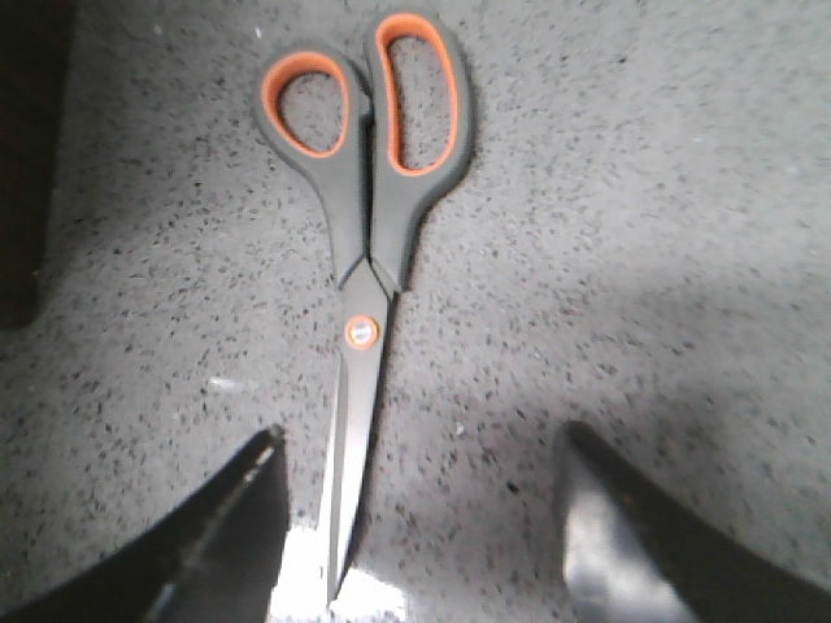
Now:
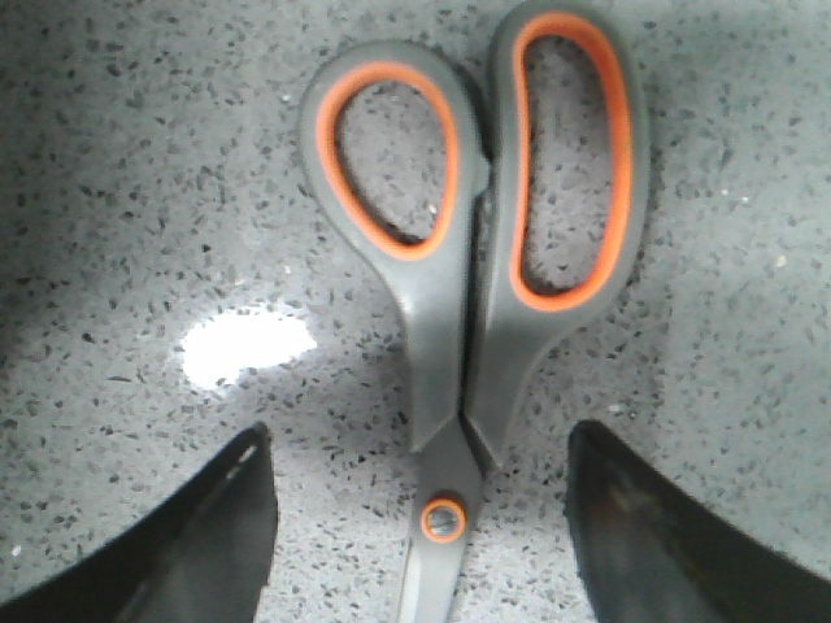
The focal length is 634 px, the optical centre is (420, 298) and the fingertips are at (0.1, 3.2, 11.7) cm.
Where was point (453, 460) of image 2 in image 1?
[363, 287]
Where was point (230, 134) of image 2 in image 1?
[214, 116]
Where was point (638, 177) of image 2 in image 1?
[462, 91]
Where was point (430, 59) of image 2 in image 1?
[328, 49]
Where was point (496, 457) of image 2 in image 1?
[395, 281]
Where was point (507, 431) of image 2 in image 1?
[400, 262]
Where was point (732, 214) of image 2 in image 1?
[537, 116]
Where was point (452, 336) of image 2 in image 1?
[355, 203]
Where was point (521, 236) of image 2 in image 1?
[395, 137]
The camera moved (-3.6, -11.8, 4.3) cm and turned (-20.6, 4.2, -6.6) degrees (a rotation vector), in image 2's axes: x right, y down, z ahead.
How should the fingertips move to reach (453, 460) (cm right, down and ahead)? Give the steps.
Match in image 1: (363, 287)
Lens distortion: small
Without the rotation = (363, 287) rotated by (20.6, -4.2, 6.6) degrees = (325, 36)
Shift in y = 36 - 460 = -424 px
Pixels from centre = 36 - 298 = -262 px
Depth = (focal length * move down - pixels from centre * move ahead) / shift = (634 * (-11.8) - (-262) * 4.3) / (-424) = (-7481.2 - (-1126.6)) / (-424) = -6354.6 / (-424) = 15.0 cm
Right of the camera = (x - centre x) * depth / focal length = (453 - 420) * 15.0 / 634 = 0.8 cm
Down from the camera = (y - centre y) * depth / focal length = (460 - 298) * 15.0 / 634 = 3.8 cm
Offset = (right, down, depth) - fingertips = (0.8, 3.8, 15.0) - (0.1, 3.2, 11.7) = (0.7, 0.6, 3.3) cm
Between the fingers? no
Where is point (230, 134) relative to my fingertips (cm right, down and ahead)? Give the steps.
Match in image 1: (214, 116)
Lens distortion: small
Without the rotation = (214, 116) rotated by (20.6, -4.2, 6.6) degrees = (154, -218)
Shift in y = -218 - 134 = -352 px
Pixels from centre = -218 - 298 = -516 px
Depth = (focal length * move down - pixels from centre * move ahead) / shift = (634 * (-11.8) - (-516) * 4.3) / (-352) = (-7481.2 - (-2218.8)) / (-352) = -5262.4 / (-352) = 14.9 cm
Right of the camera = (x - centre x) * depth / focal length = (230 - 420) * 14.9 / 634 = -4.5 cm
Down from the camera = (y - centre y) * depth / focal length = (134 - 298) * 14.9 / 634 = -3.9 cm
Offset = (right, down, depth) - fingertips = (-4.5, -3.9, 14.9) - (0.1, 3.2, 11.7) = (-4.6, -7.1, 3.2) cm
Between the fingers? no
